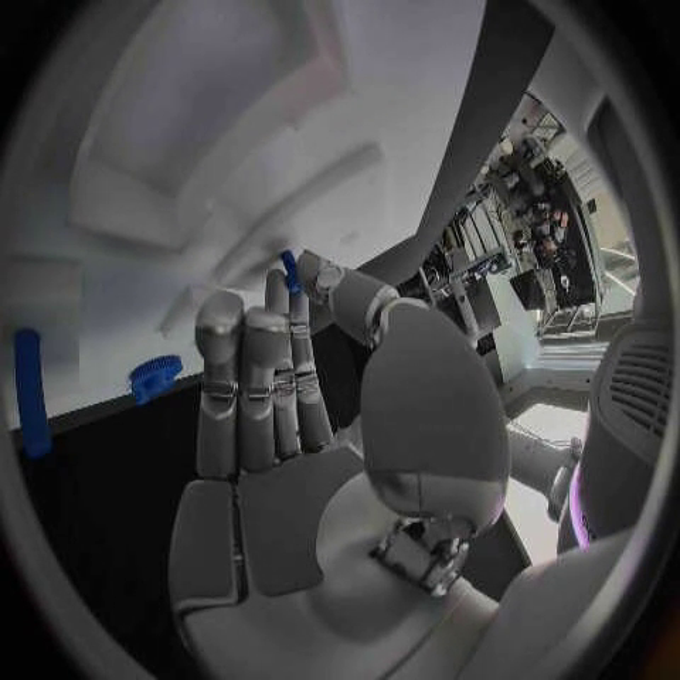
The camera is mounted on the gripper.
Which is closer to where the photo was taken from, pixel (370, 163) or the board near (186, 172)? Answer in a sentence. That's the board near (186, 172).
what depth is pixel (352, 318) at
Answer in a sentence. It's roughly 82mm from the lens.
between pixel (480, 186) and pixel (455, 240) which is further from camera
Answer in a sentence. Pixel (480, 186) is the more distant one.
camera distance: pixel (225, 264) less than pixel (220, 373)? no
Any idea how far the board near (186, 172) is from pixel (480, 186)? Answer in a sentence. They're about 2786mm apart.
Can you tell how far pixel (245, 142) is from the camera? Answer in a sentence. Pixel (245, 142) sits about 48mm away.
